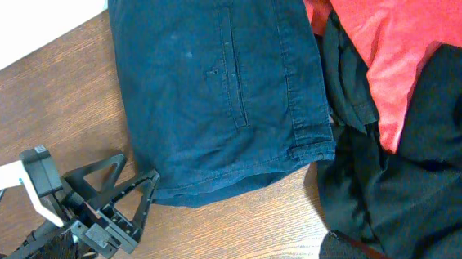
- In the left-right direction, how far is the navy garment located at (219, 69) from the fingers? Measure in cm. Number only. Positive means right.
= 2.3
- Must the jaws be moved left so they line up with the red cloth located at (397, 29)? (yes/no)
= no
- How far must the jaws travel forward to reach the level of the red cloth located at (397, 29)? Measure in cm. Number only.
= 23.6
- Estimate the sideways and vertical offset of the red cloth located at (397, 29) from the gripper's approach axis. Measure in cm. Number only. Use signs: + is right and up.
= [21.1, 6.9]
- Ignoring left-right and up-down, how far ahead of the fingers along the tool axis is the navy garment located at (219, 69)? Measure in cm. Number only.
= 24.6
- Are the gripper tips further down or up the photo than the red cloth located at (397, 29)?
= down
